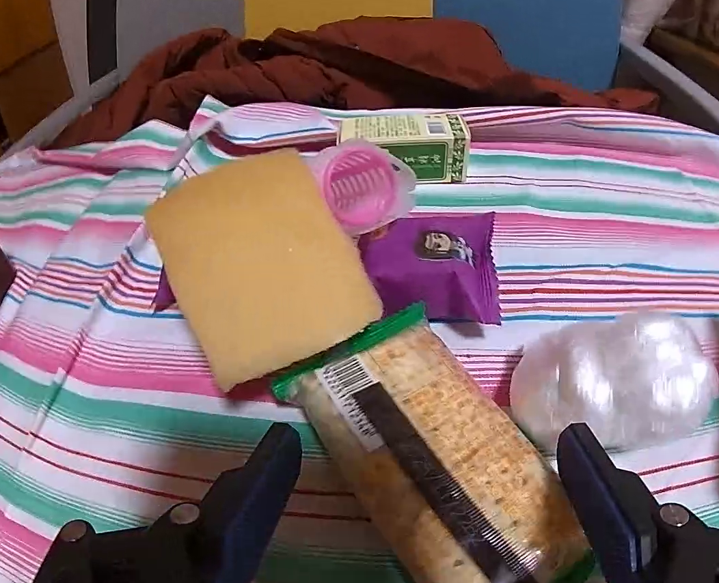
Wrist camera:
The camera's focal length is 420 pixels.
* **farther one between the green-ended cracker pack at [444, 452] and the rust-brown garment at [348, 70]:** the rust-brown garment
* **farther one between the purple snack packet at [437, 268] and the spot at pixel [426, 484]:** the purple snack packet at [437, 268]
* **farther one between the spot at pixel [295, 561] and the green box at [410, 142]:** the green box at [410, 142]
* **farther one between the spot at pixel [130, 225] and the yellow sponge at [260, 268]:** the spot at pixel [130, 225]
